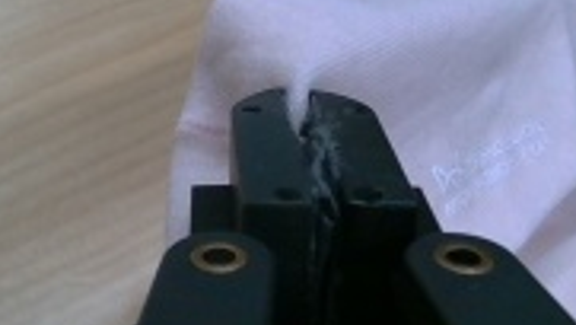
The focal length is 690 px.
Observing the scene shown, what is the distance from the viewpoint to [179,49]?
217 mm

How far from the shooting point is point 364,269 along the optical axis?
81 mm

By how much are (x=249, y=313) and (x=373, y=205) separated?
20mm

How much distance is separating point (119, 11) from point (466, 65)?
125 millimetres

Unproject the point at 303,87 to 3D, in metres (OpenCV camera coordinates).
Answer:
(0.002, -0.011, 0.100)

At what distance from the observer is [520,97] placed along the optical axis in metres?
0.156

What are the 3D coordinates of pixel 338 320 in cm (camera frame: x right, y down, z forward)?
(0.6, 1.9, 8.5)

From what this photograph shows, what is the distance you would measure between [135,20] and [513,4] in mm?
118

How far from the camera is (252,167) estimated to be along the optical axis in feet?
0.283

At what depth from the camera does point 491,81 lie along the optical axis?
0.149 m

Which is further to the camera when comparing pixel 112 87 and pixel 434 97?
pixel 112 87

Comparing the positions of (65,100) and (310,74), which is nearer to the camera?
(310,74)

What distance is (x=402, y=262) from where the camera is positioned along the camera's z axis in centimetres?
7.5

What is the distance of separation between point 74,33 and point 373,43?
0.418 feet

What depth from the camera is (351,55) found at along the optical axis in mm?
106

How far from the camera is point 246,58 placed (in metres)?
0.103

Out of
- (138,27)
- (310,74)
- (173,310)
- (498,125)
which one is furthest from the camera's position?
(138,27)

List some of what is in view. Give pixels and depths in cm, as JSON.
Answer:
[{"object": "held sock", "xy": [513, 27], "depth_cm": 15.5}]
